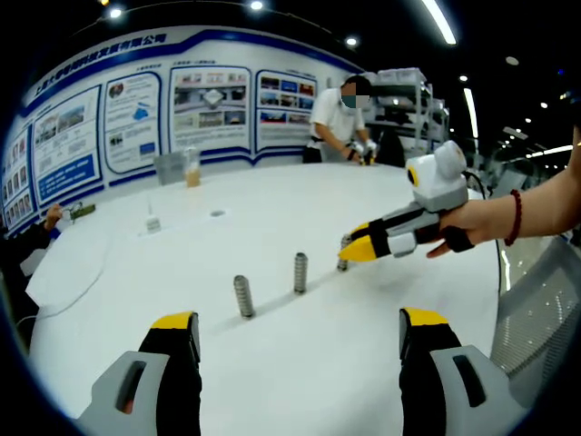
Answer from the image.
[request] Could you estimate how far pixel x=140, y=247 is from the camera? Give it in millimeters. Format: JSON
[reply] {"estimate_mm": 308}
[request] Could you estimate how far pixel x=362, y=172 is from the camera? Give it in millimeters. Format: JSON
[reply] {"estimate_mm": 1106}
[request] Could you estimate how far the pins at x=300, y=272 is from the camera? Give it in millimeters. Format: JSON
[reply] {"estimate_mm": 221}
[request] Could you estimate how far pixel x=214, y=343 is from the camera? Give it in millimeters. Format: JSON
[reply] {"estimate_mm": 160}
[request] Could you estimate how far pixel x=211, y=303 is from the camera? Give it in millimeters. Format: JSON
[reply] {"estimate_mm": 211}
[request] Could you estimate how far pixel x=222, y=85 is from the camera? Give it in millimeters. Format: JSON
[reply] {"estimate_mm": 1637}
